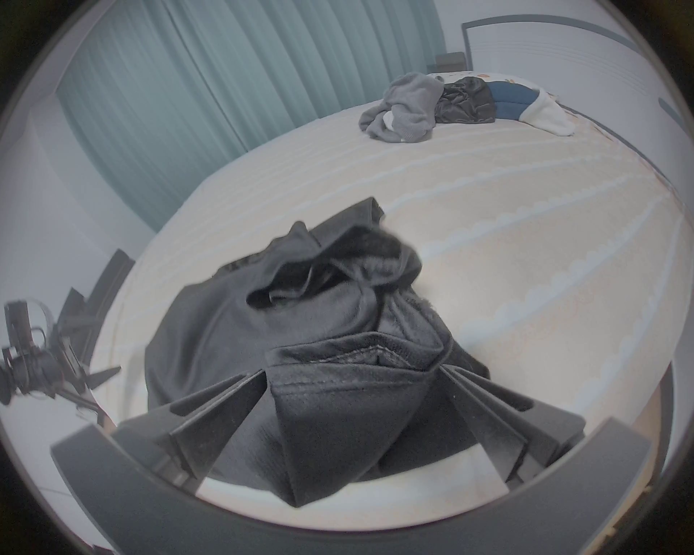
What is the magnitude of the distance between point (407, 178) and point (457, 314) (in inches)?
7.27

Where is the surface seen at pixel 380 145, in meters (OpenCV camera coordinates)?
(0.064, -0.253, 0.312)

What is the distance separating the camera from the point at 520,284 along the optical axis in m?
0.11

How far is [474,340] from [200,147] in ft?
6.30

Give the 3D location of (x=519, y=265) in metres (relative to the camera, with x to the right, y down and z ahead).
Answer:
(0.134, -0.010, 0.114)

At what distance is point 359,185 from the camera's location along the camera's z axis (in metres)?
0.24

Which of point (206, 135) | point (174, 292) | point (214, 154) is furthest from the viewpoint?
point (214, 154)

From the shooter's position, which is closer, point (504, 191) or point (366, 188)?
point (504, 191)

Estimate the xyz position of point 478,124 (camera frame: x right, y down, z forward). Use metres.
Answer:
(0.292, -0.342, 0.287)

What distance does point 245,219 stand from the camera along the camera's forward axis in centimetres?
30.2

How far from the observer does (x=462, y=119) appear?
0.30 metres

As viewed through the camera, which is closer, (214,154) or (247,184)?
(247,184)

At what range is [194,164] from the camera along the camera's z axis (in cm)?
116.2

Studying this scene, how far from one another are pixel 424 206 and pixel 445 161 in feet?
0.38

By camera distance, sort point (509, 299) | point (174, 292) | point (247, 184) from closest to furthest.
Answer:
point (509, 299)
point (174, 292)
point (247, 184)

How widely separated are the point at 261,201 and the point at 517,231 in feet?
1.26

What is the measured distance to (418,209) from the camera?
7.09 inches

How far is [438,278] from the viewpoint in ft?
0.44

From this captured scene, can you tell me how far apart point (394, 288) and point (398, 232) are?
0.244 ft

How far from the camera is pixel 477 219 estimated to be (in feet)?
0.49

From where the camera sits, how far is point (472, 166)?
7.81 inches

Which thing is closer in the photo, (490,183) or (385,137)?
(490,183)

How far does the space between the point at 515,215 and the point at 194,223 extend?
682 mm
